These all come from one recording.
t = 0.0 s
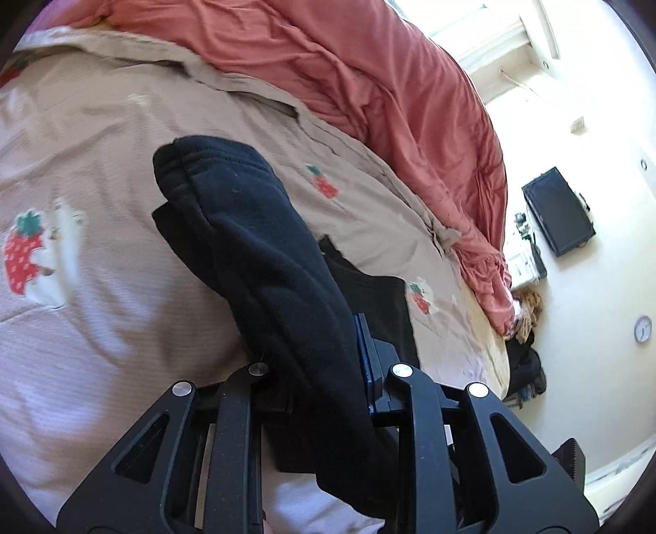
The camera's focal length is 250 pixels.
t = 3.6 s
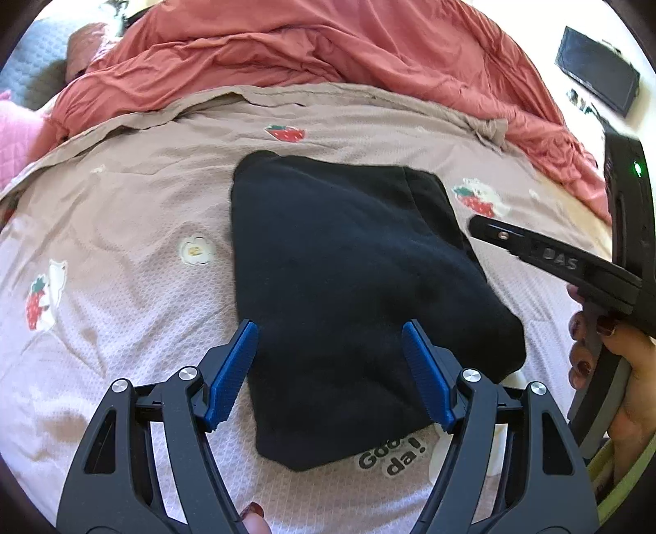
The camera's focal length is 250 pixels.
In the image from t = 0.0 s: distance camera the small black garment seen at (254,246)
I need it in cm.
8.4

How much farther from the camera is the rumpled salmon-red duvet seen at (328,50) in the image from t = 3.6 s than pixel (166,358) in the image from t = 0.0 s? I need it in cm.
25.8

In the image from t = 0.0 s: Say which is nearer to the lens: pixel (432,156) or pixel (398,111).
pixel (398,111)

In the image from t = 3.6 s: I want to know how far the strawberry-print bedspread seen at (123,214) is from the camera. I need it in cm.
21.5

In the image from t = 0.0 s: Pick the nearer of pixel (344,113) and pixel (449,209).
pixel (344,113)

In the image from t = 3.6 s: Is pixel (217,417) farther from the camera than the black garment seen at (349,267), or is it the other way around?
black garment seen at (349,267)

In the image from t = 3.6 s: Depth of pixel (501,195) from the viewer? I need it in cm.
32.6

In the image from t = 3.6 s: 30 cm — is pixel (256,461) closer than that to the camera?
yep

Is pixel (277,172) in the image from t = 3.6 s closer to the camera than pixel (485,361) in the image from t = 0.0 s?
yep

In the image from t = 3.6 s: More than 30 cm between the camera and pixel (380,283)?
nope

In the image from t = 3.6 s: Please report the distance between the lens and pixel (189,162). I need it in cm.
26.9

